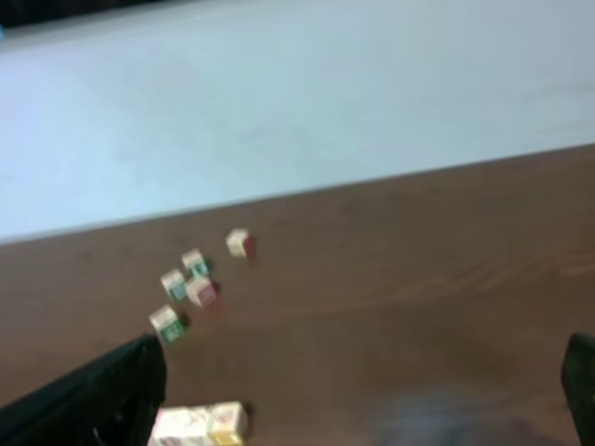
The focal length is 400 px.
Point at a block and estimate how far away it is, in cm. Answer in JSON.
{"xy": [166, 321], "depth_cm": 54.6}
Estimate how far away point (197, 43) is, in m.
0.675
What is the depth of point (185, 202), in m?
0.839
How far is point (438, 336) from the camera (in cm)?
49.6
